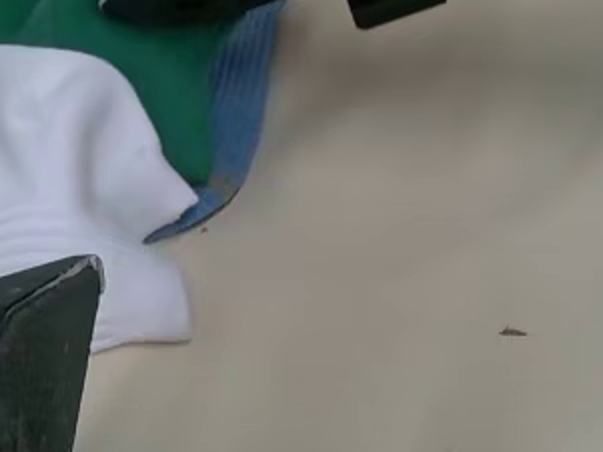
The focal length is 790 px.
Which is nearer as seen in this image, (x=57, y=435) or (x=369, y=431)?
(x=57, y=435)

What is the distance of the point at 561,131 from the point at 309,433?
0.511ft

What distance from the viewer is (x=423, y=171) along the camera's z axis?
0.873ft

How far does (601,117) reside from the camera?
29.5cm

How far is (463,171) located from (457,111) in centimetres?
3.3

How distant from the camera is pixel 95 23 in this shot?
0.237 meters

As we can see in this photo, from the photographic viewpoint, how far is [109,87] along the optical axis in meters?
0.229

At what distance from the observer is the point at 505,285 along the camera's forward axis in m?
0.234

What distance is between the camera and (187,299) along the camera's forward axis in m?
0.208

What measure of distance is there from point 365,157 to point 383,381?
0.290 ft

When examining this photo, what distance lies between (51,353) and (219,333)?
0.435ft

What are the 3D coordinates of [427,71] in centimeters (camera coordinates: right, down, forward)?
(4.9, -6.0, 30.6)

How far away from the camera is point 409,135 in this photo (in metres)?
0.279

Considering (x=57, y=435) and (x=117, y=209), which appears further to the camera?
(x=117, y=209)

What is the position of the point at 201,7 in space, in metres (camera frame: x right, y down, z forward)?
(-0.030, -0.065, 0.233)

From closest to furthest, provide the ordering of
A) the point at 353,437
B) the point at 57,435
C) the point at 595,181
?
the point at 57,435 < the point at 353,437 < the point at 595,181

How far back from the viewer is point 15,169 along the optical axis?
8.31 inches

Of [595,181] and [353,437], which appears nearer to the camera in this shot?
[353,437]

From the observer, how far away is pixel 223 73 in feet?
0.938

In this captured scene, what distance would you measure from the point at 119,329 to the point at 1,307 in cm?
12.5

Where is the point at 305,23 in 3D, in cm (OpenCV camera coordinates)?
(0.2, -8.3, 32.3)

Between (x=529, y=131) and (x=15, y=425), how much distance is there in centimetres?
24.5

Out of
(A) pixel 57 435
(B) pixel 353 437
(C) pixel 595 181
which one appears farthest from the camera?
(C) pixel 595 181
